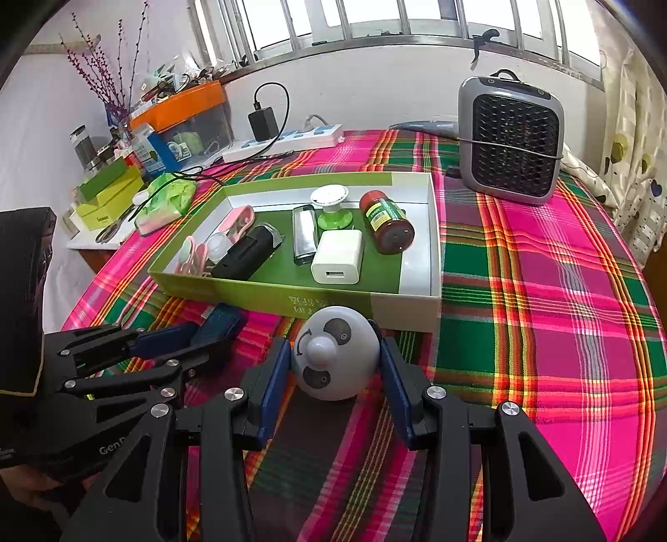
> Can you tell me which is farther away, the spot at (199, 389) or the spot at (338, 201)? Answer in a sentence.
The spot at (338, 201) is the farther one.
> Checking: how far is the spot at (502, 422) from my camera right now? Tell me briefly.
57 millimetres from the camera.
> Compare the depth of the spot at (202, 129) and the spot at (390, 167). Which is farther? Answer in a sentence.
My answer is the spot at (202, 129).
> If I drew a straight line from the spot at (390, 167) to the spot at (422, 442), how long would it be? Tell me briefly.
approx 301 millimetres
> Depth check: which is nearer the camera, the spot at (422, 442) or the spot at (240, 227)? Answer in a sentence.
It's the spot at (422, 442).
